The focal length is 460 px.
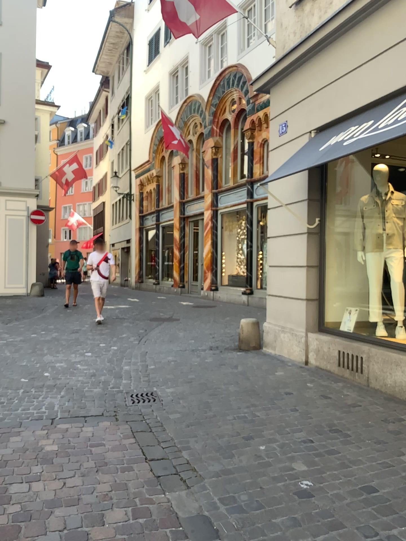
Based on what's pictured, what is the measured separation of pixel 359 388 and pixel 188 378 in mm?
1738

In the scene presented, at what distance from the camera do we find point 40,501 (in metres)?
2.42

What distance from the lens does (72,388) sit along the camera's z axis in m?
4.48

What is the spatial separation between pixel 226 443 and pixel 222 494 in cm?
68

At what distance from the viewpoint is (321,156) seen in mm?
4285

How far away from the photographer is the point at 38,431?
132 inches

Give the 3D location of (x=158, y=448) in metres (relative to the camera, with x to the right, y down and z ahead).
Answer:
(-0.32, 1.25, 3.18)

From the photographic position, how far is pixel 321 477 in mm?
2711

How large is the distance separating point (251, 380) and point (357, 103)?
302cm

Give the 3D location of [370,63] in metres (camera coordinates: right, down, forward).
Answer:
(1.63, -2.02, 4.47)

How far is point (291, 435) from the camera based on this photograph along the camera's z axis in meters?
3.34

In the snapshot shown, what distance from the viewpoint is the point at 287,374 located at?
4949 mm

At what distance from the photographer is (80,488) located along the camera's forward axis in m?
2.57

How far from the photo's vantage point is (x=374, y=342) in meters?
4.46

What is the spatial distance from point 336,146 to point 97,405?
321 cm

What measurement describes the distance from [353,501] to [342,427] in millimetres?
1048

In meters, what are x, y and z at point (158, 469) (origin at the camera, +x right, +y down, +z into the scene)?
(-0.28, 1.26, 2.86)
